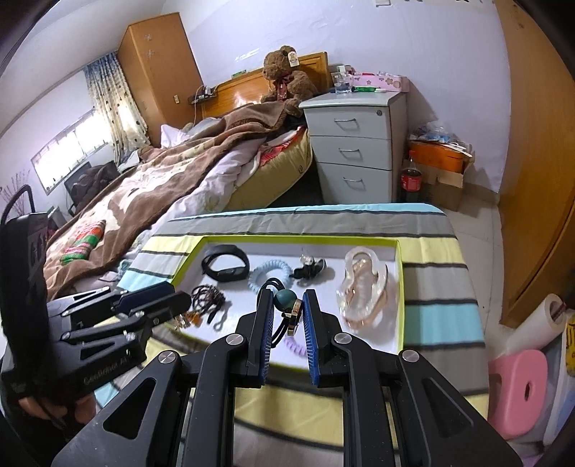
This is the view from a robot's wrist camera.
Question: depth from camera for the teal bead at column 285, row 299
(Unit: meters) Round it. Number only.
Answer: 0.12

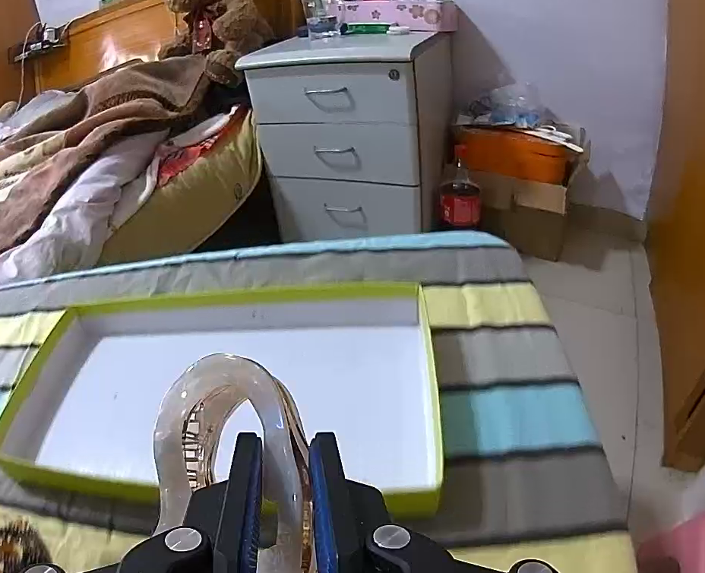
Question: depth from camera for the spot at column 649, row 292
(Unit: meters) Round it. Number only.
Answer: 1.09

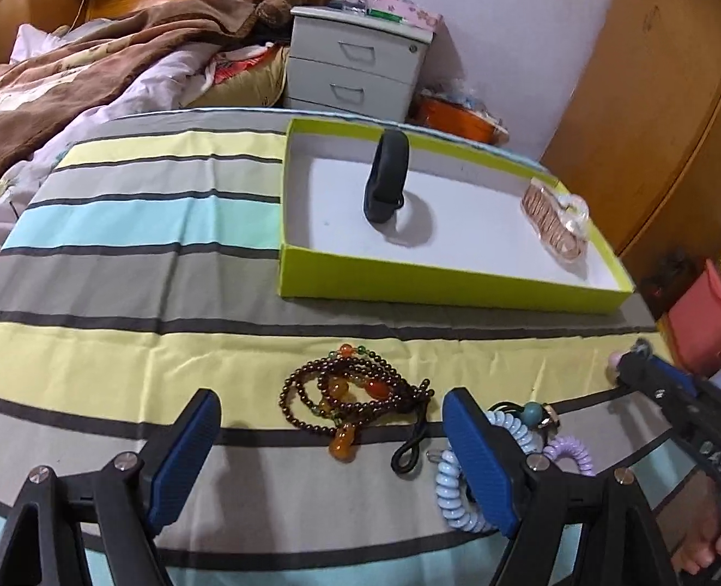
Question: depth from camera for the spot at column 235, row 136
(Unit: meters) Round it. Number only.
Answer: 0.26

